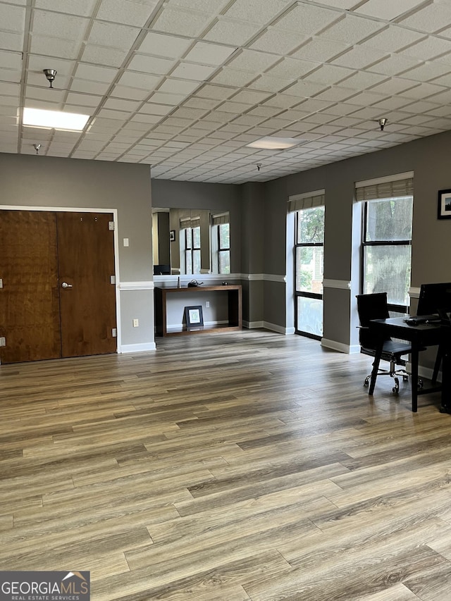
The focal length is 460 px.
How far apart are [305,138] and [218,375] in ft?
9.15

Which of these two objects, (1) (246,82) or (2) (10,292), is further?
(2) (10,292)

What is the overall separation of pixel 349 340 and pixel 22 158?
486cm

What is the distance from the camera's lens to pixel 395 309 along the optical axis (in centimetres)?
576

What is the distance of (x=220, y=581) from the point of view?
197 centimetres

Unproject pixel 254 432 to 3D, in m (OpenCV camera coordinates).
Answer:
(0.22, 1.01, 3.56)

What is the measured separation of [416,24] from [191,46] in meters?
1.30

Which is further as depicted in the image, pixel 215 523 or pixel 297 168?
pixel 297 168

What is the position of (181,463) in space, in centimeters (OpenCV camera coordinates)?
(-29, 108, 305)

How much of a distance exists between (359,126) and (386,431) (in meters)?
2.93

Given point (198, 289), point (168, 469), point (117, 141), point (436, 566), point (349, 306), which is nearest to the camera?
point (436, 566)

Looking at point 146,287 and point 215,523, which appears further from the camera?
point 146,287

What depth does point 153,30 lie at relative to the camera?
2.65m

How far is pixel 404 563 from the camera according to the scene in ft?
6.80

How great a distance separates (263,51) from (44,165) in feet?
12.9

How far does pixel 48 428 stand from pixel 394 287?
4.26 meters

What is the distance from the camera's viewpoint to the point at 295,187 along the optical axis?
24.3 feet

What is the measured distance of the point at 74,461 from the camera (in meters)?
3.12

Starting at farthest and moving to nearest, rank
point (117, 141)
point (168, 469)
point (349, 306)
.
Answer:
point (349, 306) > point (117, 141) > point (168, 469)

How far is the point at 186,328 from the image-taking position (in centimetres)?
820

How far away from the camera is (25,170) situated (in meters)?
5.80

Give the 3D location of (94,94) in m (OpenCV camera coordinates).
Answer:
(-1.02, -1.61, 3.63)

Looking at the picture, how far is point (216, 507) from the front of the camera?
254 cm
